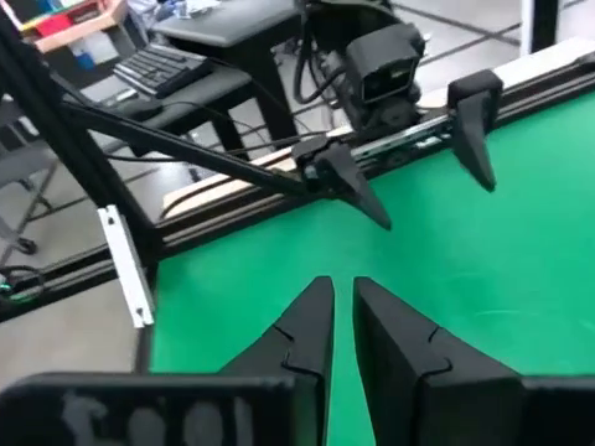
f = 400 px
[INFO] closest to lens, pixel [505, 161] or pixel [175, 119]: pixel [505, 161]
[INFO] Euclidean pixel [438, 359]–pixel [117, 249] (cm): 49.5
[INFO] depth at pixel [79, 234] (cm): 256.5
[INFO] depth difference (pixel [50, 39] farther than pixel [117, 249]) (cm): 175.0
[INFO] range pixel [50, 39] to pixel [79, 234] (cm): 113.9
[INFO] Euclidean pixel [515, 79]–pixel [505, 161] (cm): 19.6
[INFO] farther target (pixel [438, 359], pixel [515, 79]): pixel [515, 79]
